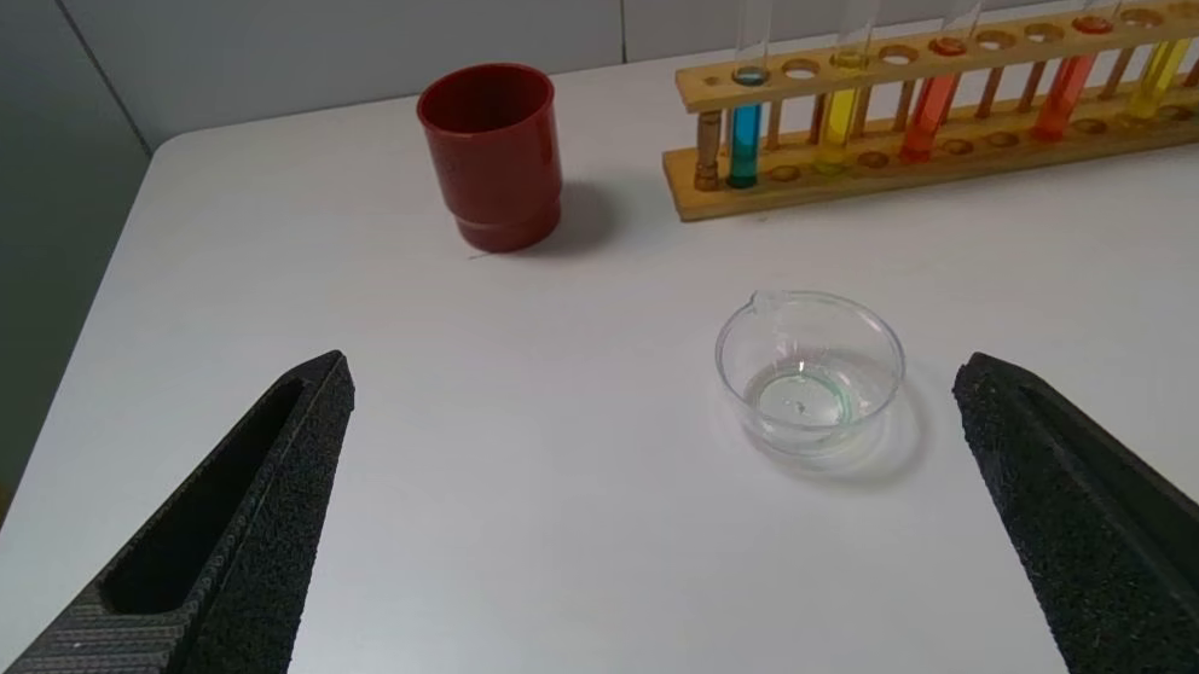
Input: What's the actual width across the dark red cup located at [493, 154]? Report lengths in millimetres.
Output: 76 millimetres
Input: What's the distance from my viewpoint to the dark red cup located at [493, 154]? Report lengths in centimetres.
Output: 44.3 centimetres
